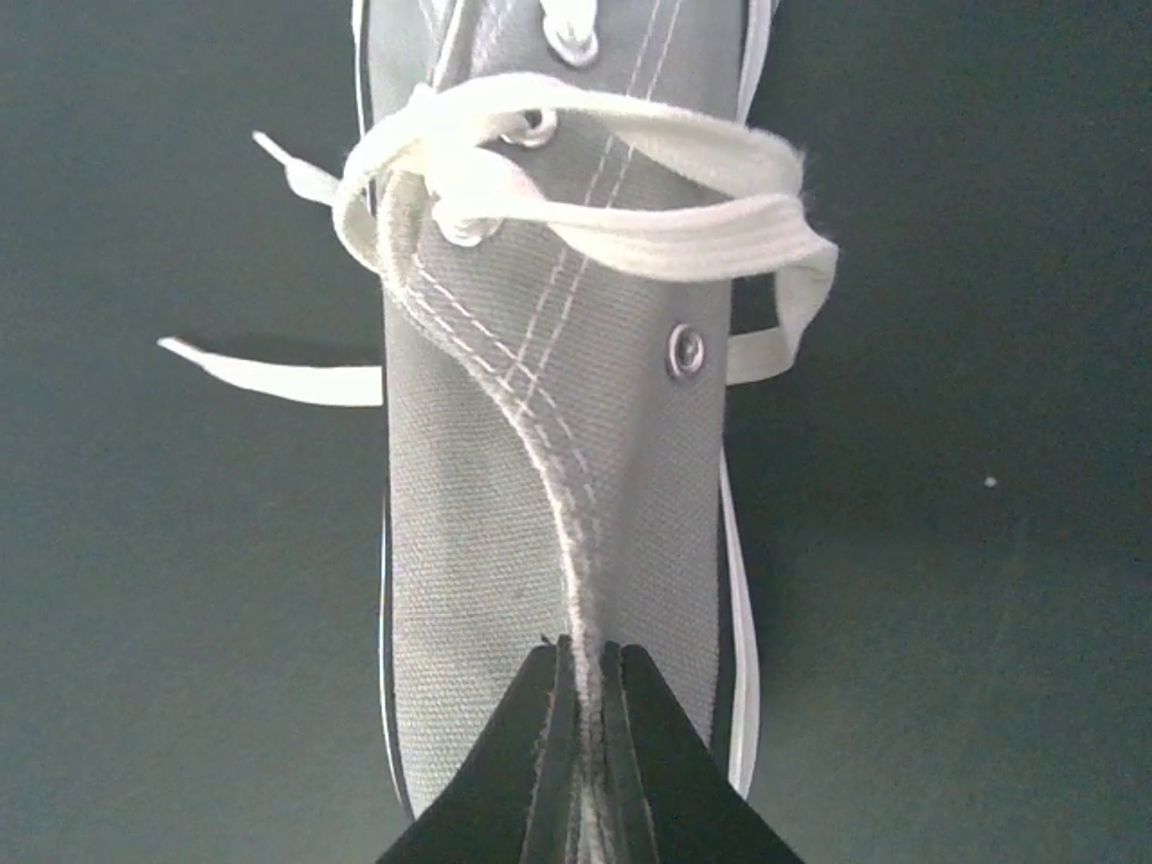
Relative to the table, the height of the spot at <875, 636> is 0.0 inches.
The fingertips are 2.4 inches off the table.
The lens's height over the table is 6.1 inches.
